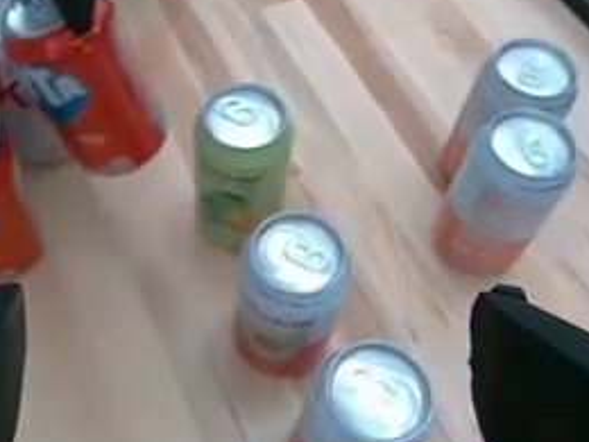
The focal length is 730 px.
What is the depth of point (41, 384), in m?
0.46
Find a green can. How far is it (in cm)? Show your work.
Position in the image: (243, 157)
Endpoints: (195, 166), (288, 166)
Apparent span = 288 - 195 = 93 px
Real span: about 6.2 cm
Distance = focal length * real span / apparent span = 730 * 6.2 / 93 = 48.7 cm
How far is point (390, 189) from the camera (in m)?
0.59
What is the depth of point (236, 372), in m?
0.51
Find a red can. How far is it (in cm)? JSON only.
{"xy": [94, 91], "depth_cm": 41.2}
